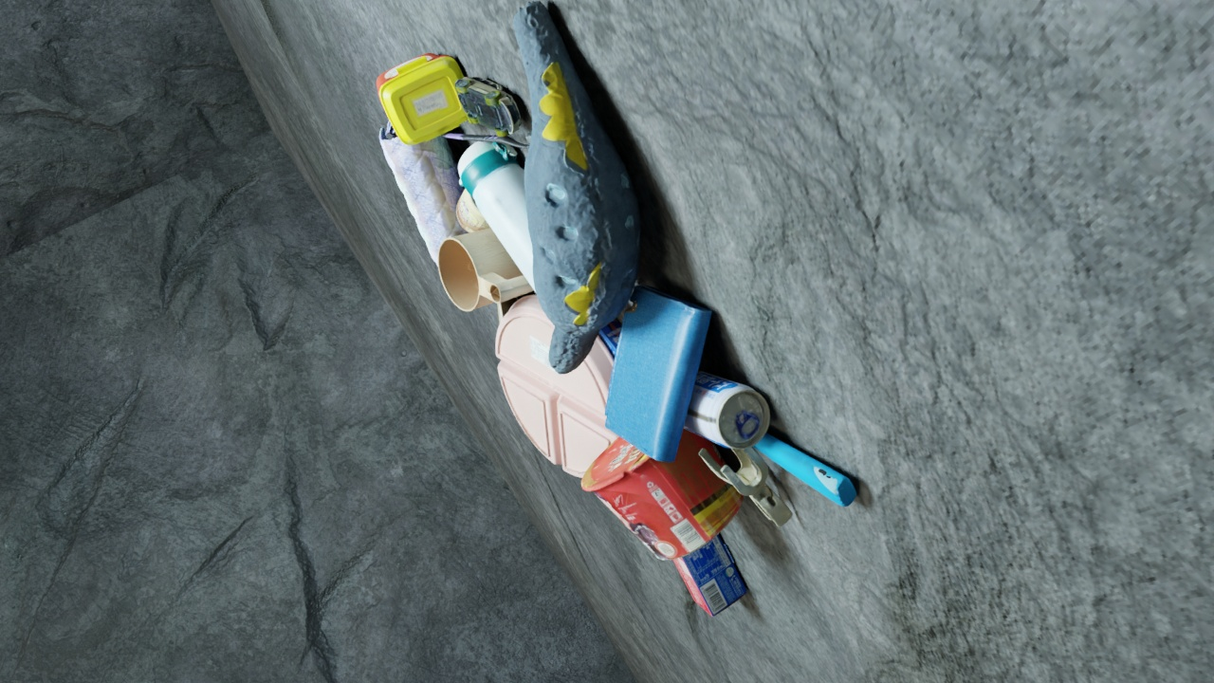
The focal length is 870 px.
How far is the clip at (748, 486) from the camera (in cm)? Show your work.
Opposite edges: (702, 450), (787, 522)
Physical size ≈ 9.9 cm
Size in pixels = √((787 − 702)² + (522 − 450)²) = 111 px
Distance = focal length × physical size ÷ size in pixels = 870 × 9.9 ÷ 111 = 77.6 cm
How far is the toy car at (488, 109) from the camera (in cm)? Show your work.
Opposite edges: (455, 88), (521, 117)
Physical size ≈ 7.1 cm
Size in pixels = √((521 − 455)² + (117 − 88)²) = 72 px
Distance = focal length × physical size ÷ size in pixels = 870 × 7.1 ÷ 72 = 85.8 cm
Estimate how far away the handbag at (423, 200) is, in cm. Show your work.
Opposite edges: (381, 130), (438, 255)
Physical size ≈ 17.4 cm
Size in pixels = √((438 − 381)² + (255 − 130)²) = 137 px
Distance = focal length × physical size ÷ size in pixels = 870 × 17.4 ÷ 137 = 110.5 cm
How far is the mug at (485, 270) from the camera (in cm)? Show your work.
Opposite edges: (443, 287), (515, 264)
Physical size ≈ 8.4 cm
Size in pixels = √((515 − 443)² + (287 − 264)²) = 76 px
Distance = focal length × physical size ÷ size in pixels = 870 × 8.4 ÷ 76 = 96.2 cm
